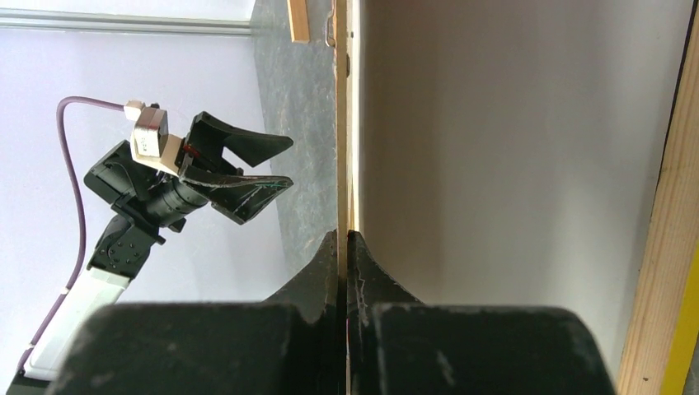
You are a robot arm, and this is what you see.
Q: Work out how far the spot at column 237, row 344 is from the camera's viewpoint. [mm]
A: About 31 mm.
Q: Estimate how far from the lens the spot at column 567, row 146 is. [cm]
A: About 18.5 cm.
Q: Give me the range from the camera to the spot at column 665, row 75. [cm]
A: About 14.3 cm.
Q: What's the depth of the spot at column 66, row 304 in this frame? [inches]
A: About 18.1 in.
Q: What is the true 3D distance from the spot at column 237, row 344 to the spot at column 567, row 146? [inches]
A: About 7.9 in.
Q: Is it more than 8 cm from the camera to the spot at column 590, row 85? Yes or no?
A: Yes.
